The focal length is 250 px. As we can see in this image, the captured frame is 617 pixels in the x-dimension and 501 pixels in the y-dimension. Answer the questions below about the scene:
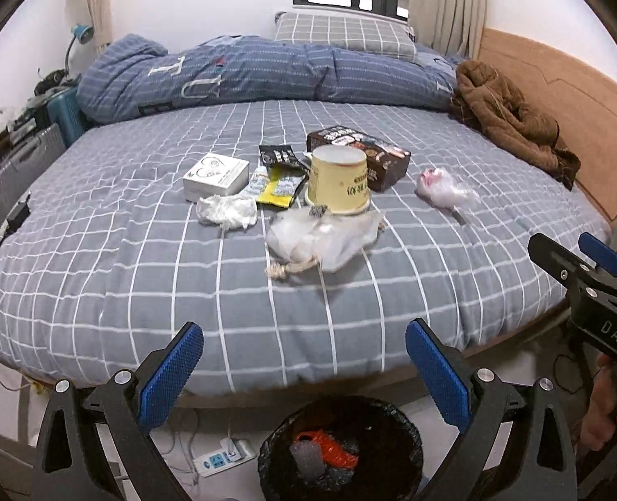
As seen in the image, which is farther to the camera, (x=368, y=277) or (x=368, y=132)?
(x=368, y=132)

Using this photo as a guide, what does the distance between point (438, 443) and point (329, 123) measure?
946 millimetres

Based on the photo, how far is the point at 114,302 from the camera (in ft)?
0.65

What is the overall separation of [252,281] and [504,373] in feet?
3.04

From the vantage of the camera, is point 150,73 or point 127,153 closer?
point 127,153

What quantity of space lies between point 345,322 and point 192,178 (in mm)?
255

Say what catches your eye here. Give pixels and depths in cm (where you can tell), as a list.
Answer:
- brown coat (510, 114)
- grey checked bed (182, 298): 21.3 cm
- black-lined bin (340, 458): 45.1 cm
- white box (215, 177): 30.3 cm
- pinkish plastic wad (443, 187): 31.9 cm
- power strip (223, 458): 44.5 cm

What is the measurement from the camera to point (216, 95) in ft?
2.39

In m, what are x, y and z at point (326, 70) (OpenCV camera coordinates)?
(0.067, -0.624, 0.712)

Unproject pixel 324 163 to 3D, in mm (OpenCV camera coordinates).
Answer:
(18, -98, 273)

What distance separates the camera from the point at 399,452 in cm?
34.3

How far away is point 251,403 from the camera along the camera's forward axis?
0.34m

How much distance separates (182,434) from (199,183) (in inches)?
25.70

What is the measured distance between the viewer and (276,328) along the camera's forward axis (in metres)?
0.21

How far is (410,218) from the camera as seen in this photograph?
1.007ft

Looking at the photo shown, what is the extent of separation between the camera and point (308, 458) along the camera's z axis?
420mm

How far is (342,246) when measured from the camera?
0.22 m

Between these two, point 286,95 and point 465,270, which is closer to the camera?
point 465,270
